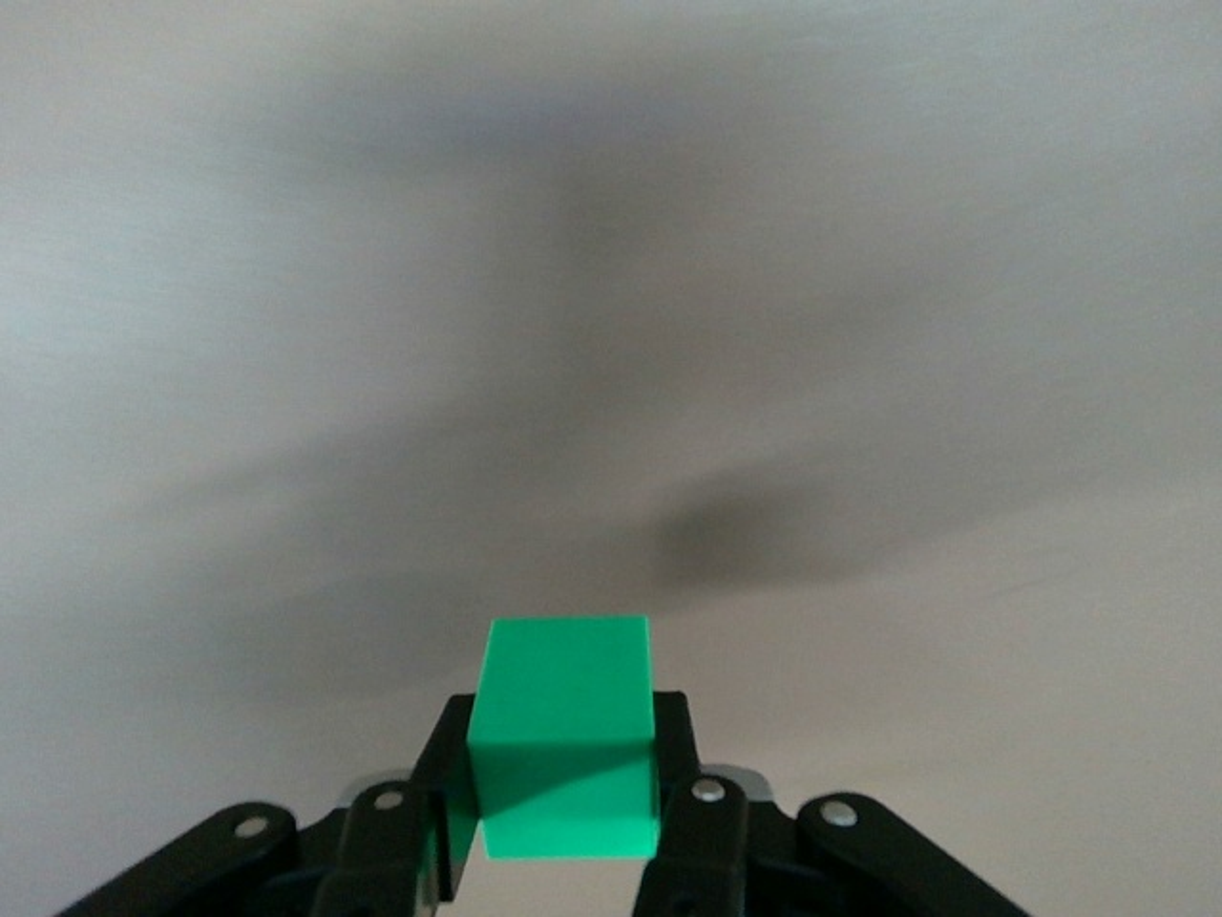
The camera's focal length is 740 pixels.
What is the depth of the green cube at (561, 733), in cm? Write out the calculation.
Actual size ≈ 4.8 cm
Endpoints: (559, 617), (565, 857)
Size in the image = sqrt((565 - 559)^2 + (857 - 617)^2) = 240 px
Distance = focal length * actual size / size in the image = 740 * 4.8 / 240 = 14.8 cm
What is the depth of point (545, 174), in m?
0.164
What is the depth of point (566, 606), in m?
0.226
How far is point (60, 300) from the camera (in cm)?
19.1
